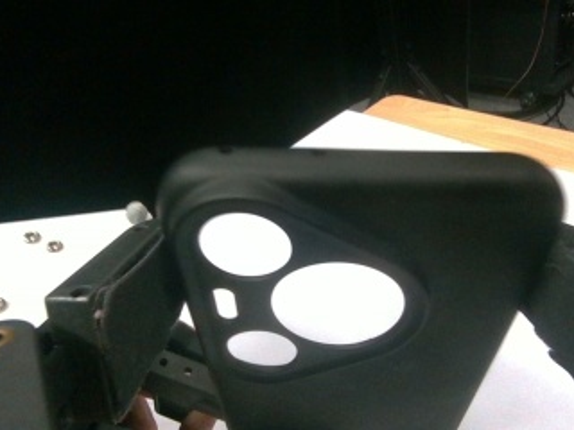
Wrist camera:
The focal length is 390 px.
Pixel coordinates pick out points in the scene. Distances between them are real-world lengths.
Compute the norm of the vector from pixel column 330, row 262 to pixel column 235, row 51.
117.4 cm
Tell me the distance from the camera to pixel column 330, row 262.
7.5 cm
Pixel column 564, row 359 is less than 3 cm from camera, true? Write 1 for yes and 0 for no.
0
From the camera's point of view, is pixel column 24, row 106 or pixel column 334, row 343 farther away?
pixel column 24, row 106
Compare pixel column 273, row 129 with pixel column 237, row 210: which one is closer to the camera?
pixel column 237, row 210
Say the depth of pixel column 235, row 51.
113.3 cm
